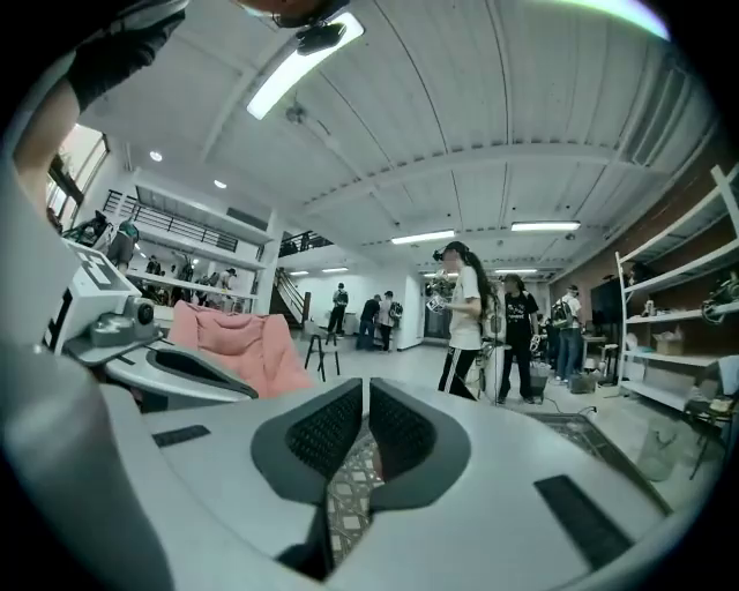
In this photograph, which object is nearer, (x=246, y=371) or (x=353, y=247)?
(x=246, y=371)

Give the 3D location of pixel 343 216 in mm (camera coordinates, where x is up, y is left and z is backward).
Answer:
(1601, 521, -3447)

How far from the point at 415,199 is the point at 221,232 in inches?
121.89

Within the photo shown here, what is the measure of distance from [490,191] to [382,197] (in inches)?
68.06

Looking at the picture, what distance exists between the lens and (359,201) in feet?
9.609

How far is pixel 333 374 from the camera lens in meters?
2.547

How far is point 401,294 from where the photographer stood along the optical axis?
494.7cm

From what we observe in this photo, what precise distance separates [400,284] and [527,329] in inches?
142.82

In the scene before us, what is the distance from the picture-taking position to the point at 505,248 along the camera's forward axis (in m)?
3.662

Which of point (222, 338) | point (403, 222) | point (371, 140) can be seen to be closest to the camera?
point (222, 338)

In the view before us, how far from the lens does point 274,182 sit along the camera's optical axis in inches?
97.92

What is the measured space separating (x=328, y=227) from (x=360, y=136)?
2288 mm

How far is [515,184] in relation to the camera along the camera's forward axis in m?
1.829

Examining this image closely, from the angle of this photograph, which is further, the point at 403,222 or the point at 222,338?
the point at 403,222

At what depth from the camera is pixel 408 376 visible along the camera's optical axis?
9.191ft

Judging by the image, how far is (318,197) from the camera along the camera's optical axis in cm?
289.6

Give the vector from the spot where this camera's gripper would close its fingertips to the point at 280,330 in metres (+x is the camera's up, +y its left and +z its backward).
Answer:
(-0.170, 0.517, -0.851)

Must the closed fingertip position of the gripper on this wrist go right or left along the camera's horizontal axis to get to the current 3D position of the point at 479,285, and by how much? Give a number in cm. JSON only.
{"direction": "right", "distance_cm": 76.9}

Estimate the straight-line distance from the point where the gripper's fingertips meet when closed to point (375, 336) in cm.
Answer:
514.8

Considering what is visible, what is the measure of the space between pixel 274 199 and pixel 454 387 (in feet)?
11.885

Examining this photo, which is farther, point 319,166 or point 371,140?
point 319,166

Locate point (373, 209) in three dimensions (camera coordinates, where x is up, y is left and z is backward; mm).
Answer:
(1591, -96, -3127)

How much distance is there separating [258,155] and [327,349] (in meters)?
2.982

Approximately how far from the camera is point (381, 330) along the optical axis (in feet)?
14.929

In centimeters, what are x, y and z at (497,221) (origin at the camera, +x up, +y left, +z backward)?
(138.6, -247.0, -276.8)

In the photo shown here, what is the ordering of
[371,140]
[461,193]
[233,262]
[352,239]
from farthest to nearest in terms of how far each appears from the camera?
[352,239] → [461,193] → [233,262] → [371,140]

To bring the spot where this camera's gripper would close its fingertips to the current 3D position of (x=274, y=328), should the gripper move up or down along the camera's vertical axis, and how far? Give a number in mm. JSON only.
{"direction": "down", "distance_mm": 159}
